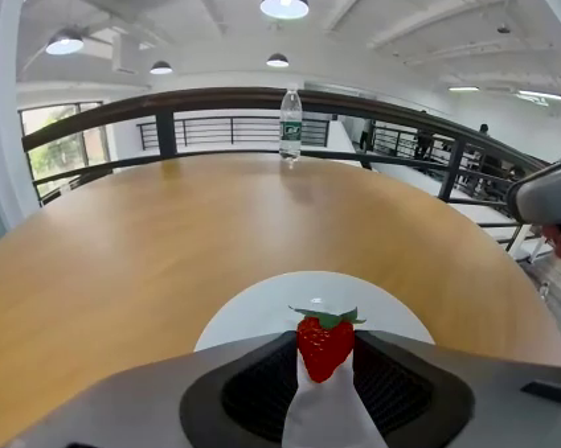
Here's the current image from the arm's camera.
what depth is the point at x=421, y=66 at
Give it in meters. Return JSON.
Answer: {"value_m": 4.32}
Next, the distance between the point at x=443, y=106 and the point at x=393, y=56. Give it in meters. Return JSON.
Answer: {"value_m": 2.52}
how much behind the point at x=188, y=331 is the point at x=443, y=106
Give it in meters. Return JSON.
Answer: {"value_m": 4.72}
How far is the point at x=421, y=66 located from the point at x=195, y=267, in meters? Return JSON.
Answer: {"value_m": 7.79}
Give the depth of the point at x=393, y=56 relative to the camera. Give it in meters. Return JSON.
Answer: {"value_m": 4.28}
